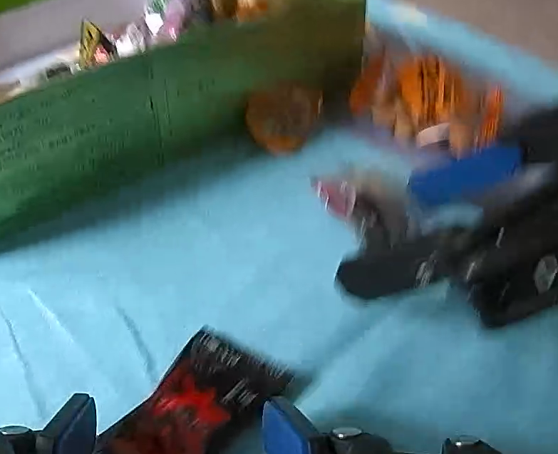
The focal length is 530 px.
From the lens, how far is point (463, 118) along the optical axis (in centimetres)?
28.5

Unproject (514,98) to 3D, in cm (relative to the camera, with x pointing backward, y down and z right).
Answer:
(-35.4, -9.4, 17.2)

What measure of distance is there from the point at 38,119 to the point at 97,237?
6.0cm

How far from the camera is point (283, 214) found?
9.77 inches

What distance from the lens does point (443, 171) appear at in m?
0.237

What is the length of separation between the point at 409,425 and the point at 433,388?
0.019m

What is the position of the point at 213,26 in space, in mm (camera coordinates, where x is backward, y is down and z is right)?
(-244, -97, -28)

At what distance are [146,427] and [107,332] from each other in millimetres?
51

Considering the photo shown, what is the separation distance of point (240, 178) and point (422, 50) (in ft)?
0.731

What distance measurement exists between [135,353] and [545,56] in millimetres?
2158

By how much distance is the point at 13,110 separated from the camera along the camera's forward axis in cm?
20.1

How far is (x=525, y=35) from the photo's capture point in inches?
79.75

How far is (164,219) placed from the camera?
24.4cm

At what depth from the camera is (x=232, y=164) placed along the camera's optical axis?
0.276 meters

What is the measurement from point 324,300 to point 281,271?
23 millimetres

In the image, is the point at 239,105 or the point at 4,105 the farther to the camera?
the point at 239,105

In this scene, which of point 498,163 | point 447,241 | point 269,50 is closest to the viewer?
point 447,241

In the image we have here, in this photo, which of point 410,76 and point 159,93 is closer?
point 159,93

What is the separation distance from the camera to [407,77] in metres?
0.295

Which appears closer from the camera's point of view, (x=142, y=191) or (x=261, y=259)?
(x=261, y=259)

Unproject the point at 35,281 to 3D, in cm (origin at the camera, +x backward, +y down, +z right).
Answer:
(-21.1, 2.3, -10.4)

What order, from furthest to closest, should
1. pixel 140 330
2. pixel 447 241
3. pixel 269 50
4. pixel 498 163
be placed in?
pixel 269 50, pixel 498 163, pixel 140 330, pixel 447 241

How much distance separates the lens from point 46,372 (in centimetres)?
17.9
